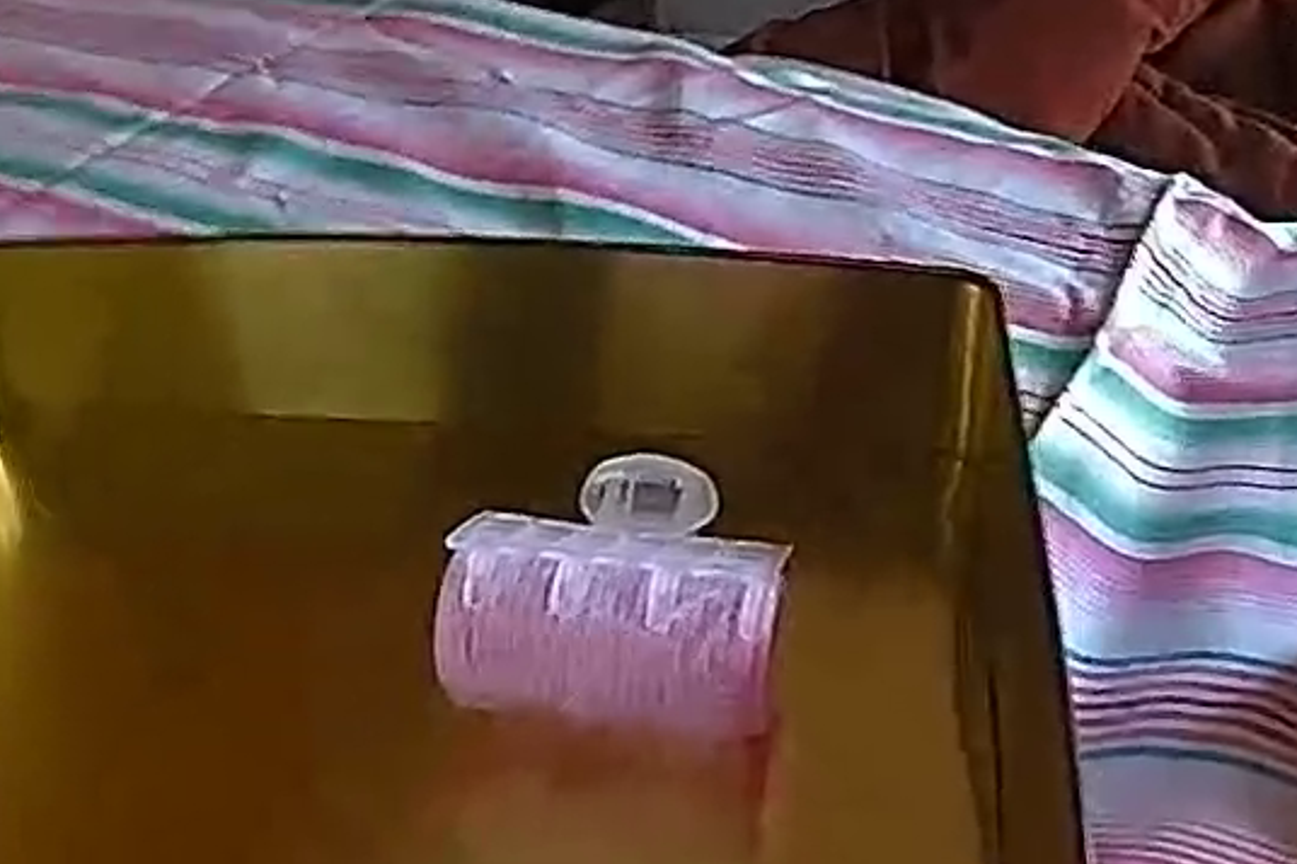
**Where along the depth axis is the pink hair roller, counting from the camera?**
~27.3 centimeters

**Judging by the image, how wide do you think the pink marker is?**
Pink marker not visible

